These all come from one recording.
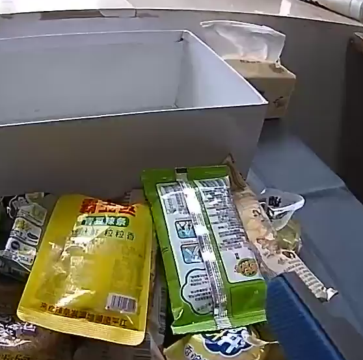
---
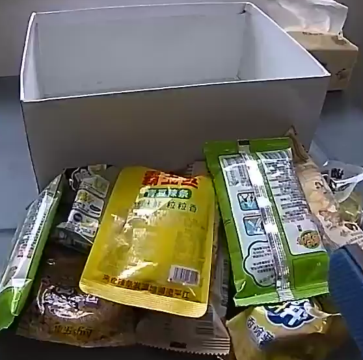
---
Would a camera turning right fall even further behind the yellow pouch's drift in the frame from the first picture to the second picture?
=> no
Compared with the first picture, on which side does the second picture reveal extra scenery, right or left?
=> left
